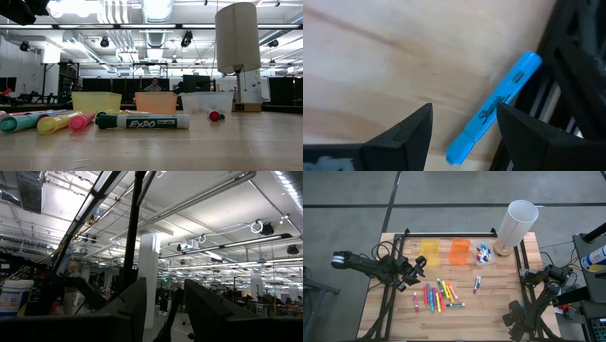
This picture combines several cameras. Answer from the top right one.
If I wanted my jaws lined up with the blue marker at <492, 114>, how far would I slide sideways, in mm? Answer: 22 millimeters to the right
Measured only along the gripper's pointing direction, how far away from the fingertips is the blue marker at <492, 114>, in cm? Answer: 1.7 centimeters
